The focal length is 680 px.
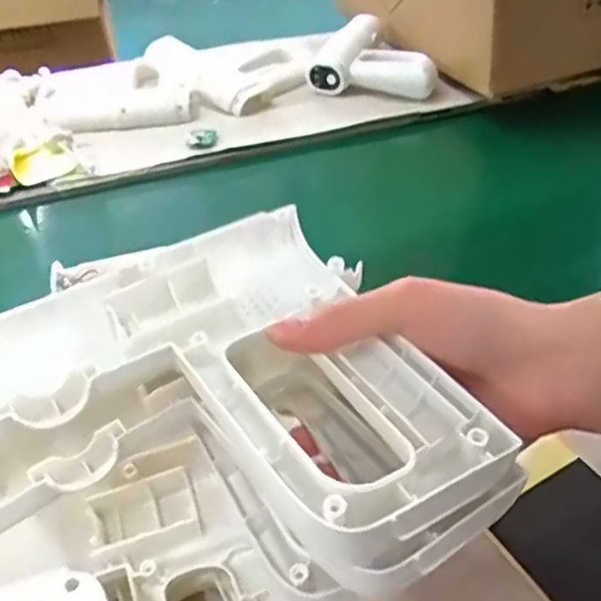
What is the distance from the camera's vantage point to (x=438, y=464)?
270 mm

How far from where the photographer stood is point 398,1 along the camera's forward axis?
988mm

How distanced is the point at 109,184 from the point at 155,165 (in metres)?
0.062

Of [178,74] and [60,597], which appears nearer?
[60,597]

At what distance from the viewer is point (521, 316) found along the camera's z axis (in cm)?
29.2

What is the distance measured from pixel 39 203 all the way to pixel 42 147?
8.4 cm

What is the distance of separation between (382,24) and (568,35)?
28.1cm

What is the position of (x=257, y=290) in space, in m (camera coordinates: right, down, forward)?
(-0.023, -0.006, 0.365)

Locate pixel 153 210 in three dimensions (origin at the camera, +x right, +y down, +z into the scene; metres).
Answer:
(-0.185, -0.114, 0.856)

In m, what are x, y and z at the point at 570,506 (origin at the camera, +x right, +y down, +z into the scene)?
(0.188, 0.144, 0.471)

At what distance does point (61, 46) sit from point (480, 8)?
1.005 metres

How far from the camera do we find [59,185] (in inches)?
32.60

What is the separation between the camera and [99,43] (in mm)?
1458

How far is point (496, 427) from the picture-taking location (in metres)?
0.265

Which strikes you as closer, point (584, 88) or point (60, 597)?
point (60, 597)

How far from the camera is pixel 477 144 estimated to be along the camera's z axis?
931mm

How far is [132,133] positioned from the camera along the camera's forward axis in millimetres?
896

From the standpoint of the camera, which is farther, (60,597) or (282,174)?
(282,174)

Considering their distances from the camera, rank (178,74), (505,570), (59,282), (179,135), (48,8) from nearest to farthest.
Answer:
(505,570)
(59,282)
(179,135)
(178,74)
(48,8)

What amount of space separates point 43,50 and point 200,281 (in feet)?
4.453

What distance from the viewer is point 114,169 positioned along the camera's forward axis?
847mm

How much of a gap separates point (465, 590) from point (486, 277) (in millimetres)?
752

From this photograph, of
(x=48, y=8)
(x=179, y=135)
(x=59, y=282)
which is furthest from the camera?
(x=48, y=8)
